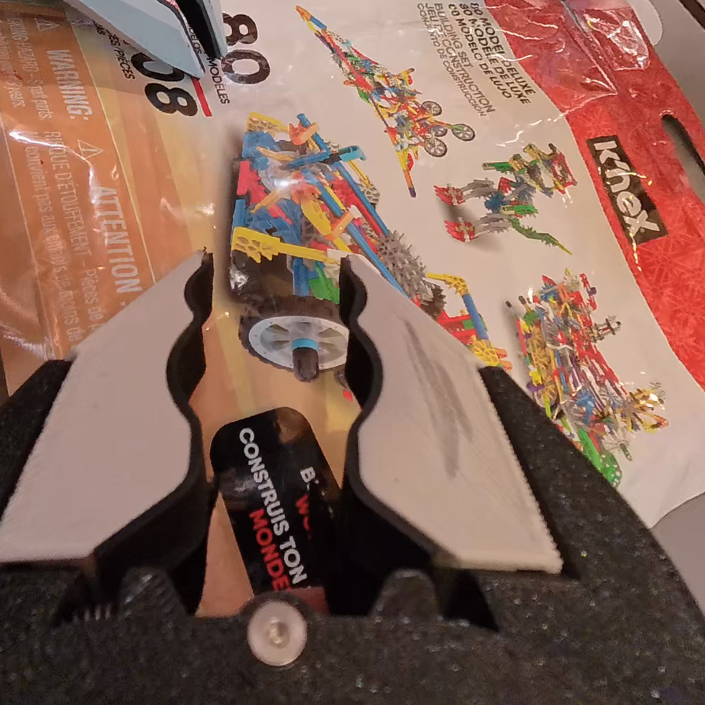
Estimate the distance between the camera and the spot at (x=17, y=193). [cm] Leave out the unit.
13
Which object lies further away from the lens, the spot at (x=391, y=139) or the spot at (x=76, y=324)?
spot at (x=391, y=139)
Judging from the image, how far is the spot at (x=407, y=379) from the spot at (x=240, y=493) in cm? Leave out the unit.
7
Is the spot at (x=240, y=493) in front of the spot at (x=407, y=379), as seen from the camera?
nope
how far is the spot at (x=188, y=350) from the spot at (x=76, y=324) in real life
[cm] Leave out the unit.
5
Need the farther of the spot at (x=112, y=234) and the spot at (x=188, y=350) from the camera.
spot at (x=112, y=234)
